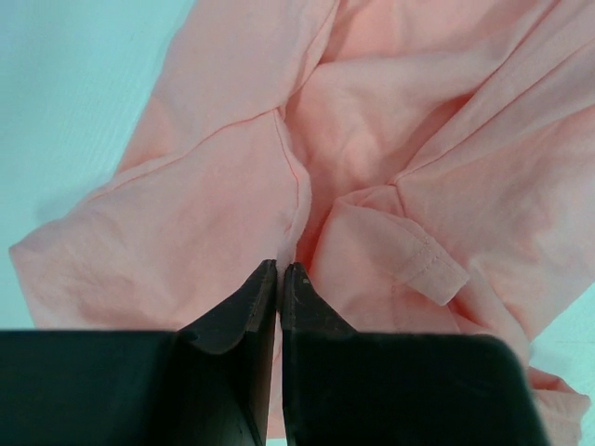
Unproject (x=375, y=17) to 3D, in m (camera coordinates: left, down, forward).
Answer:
(-0.037, -0.097, 0.164)

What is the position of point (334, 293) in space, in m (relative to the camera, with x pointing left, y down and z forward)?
(-0.018, 0.029, 0.165)

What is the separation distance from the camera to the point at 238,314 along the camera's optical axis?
0.09 metres

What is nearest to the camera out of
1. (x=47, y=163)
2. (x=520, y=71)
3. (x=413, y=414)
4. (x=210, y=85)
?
(x=413, y=414)

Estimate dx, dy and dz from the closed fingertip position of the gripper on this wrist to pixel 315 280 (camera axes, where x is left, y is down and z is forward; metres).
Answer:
(-0.016, 0.007, 0.018)

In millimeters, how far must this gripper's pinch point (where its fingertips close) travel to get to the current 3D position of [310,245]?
33

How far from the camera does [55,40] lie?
195mm

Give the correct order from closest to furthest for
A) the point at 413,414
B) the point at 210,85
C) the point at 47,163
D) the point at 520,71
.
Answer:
the point at 413,414
the point at 520,71
the point at 210,85
the point at 47,163

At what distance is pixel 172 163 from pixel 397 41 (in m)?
0.12

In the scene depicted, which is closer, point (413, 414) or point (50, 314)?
point (413, 414)

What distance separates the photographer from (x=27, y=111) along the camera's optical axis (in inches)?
8.12

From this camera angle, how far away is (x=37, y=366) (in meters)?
0.03

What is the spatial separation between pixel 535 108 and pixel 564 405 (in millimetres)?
129

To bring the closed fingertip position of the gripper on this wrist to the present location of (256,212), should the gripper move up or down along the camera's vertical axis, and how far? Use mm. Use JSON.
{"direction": "up", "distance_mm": 25}

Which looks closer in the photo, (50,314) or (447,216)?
(447,216)

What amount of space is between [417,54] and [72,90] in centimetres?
18.3

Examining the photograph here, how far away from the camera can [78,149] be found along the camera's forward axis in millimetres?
207

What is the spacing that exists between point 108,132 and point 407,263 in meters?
0.17

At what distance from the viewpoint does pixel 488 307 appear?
0.15m

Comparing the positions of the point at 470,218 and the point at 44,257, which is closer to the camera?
the point at 470,218

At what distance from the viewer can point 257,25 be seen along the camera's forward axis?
0.545 feet

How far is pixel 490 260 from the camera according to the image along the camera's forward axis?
156 mm

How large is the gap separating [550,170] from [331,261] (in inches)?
4.09

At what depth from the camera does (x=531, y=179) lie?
160 millimetres

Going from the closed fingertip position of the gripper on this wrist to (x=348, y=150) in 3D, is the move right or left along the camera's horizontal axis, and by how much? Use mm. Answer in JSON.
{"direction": "right", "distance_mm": 32}

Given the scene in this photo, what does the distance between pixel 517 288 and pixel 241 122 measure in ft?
0.48

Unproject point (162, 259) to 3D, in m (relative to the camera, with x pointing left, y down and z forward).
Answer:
(0.068, 0.016, 0.188)
